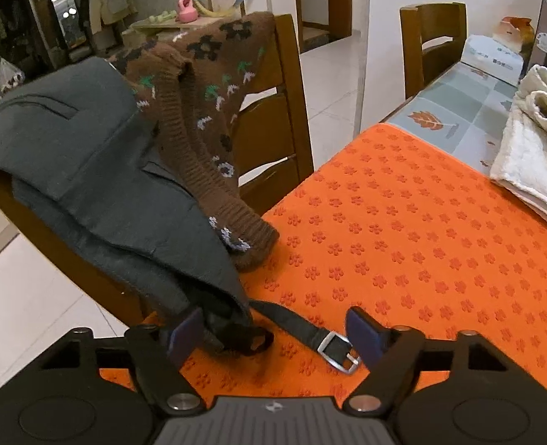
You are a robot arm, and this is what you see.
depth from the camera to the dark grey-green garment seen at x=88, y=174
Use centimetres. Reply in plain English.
The dark grey-green garment seen at x=88, y=174 sits 19.1 centimetres from the camera.
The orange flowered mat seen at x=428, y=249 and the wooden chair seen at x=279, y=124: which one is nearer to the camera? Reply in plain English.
Out of the orange flowered mat seen at x=428, y=249 and the wooden chair seen at x=279, y=124, closest to the camera is the orange flowered mat.
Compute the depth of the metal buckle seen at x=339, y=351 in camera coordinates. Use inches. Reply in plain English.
In camera coordinates, the metal buckle seen at x=339, y=351 has a depth of 7.3 inches.
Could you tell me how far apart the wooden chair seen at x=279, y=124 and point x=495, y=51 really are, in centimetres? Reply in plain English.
The estimated distance from point x=495, y=51 to the wooden chair seen at x=279, y=124 is 51.3 centimetres.
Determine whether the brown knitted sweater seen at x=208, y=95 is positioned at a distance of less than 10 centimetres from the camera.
no
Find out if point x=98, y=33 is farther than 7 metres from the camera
no
